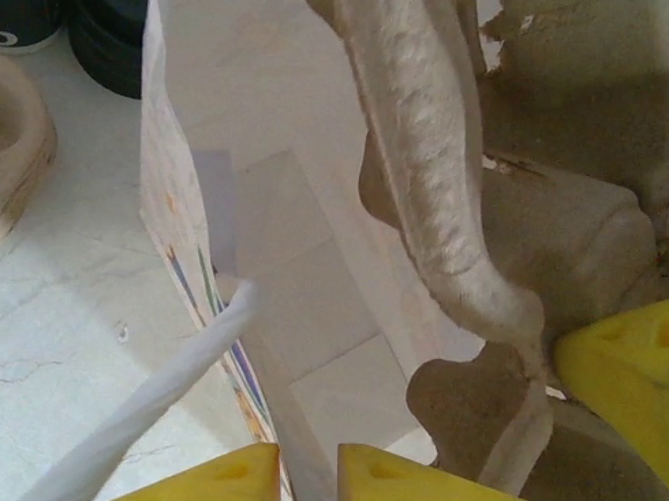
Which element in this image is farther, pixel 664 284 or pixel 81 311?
pixel 81 311

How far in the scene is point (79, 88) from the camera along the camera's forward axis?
329 mm

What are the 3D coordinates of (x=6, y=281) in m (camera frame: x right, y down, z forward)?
(-0.188, 0.018, 0.294)

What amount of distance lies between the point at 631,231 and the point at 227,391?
0.862 feet

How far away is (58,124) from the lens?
12.62 inches

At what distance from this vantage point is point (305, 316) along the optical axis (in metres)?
0.327

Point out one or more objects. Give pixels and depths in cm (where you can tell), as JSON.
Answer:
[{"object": "takeout coffee", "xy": [105, 17], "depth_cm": 28.0}, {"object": "white paper bag", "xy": [286, 160]}]

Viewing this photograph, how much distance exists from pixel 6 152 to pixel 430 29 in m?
0.246

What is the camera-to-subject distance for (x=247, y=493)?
0.070m

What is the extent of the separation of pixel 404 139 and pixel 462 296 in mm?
25

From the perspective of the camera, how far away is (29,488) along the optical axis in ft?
0.914

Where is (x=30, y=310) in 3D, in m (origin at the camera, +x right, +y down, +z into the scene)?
(-0.174, 0.034, 0.296)

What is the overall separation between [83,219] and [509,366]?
0.279 meters

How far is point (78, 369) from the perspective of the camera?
0.981 ft

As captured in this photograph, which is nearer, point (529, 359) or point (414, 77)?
point (414, 77)

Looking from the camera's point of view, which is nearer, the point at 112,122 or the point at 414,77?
the point at 414,77

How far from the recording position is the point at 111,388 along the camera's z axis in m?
0.303

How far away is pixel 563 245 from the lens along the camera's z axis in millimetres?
109
